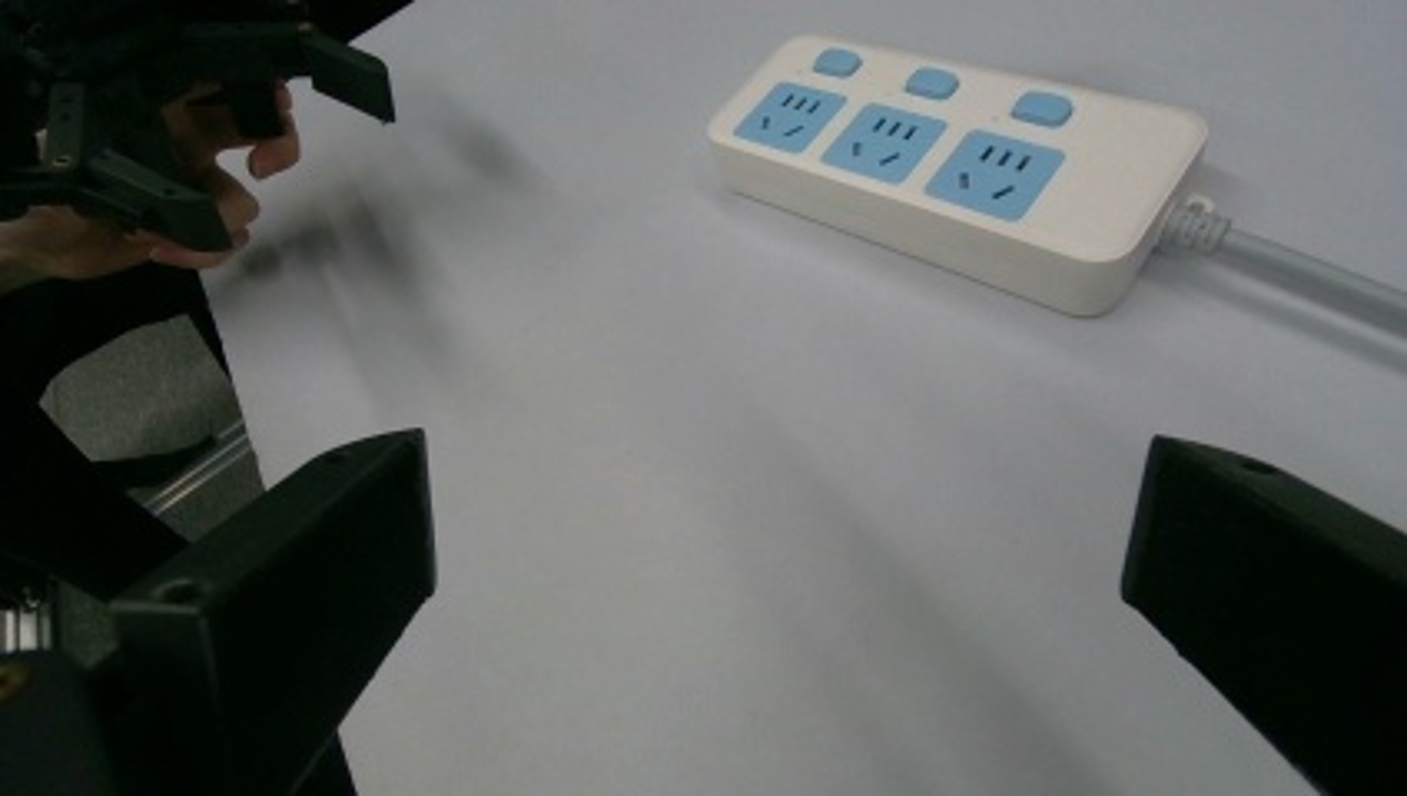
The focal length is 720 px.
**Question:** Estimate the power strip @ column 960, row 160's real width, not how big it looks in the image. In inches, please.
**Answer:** about 2.9 inches

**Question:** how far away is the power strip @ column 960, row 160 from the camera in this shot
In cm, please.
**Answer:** about 24.3 centimeters

